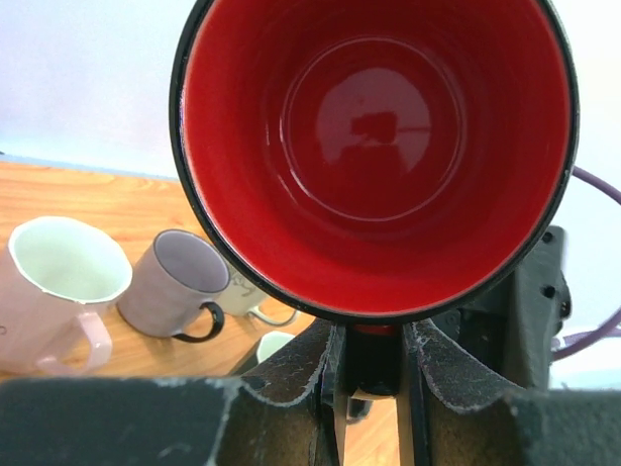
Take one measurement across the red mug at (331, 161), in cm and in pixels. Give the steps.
True size ≈ 9.0 cm
Edge pixels: (176, 161), (573, 161)
Size in pixels = 573 − 176 = 397 px
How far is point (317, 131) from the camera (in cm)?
14.4
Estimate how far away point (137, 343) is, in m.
0.45
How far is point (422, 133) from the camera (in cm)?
14.2
